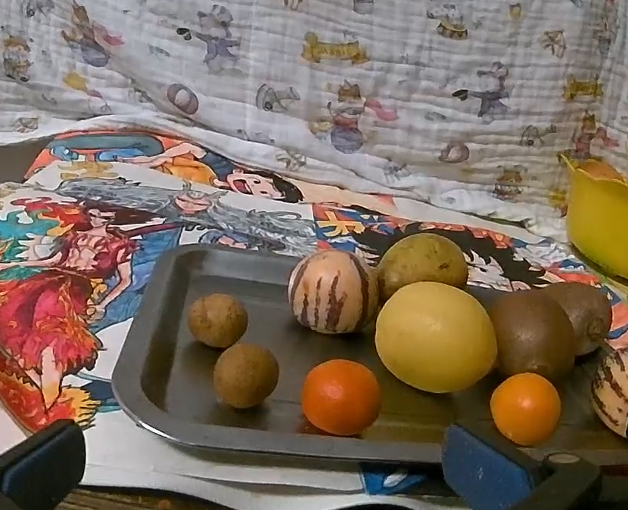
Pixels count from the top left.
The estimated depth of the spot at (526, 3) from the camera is 572 mm.
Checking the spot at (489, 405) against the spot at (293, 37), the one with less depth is the spot at (489, 405).
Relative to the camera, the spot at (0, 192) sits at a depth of 360 mm.
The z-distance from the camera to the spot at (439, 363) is 261 mm.
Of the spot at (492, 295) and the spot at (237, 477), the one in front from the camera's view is the spot at (237, 477).
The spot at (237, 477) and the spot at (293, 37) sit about 491 mm from each other.
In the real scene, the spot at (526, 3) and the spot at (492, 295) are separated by 380 mm, point to point.
